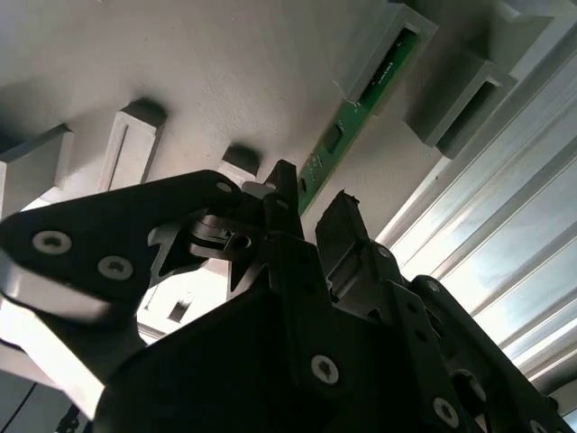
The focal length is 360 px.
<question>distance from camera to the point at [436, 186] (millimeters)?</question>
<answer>181mm</answer>
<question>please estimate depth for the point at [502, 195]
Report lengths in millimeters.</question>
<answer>181mm</answer>
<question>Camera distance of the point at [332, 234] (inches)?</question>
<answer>6in</answer>
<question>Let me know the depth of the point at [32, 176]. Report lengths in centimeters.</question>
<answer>15cm</answer>
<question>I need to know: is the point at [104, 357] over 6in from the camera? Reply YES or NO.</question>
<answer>NO</answer>
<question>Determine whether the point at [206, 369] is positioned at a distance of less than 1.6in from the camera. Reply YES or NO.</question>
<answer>NO</answer>
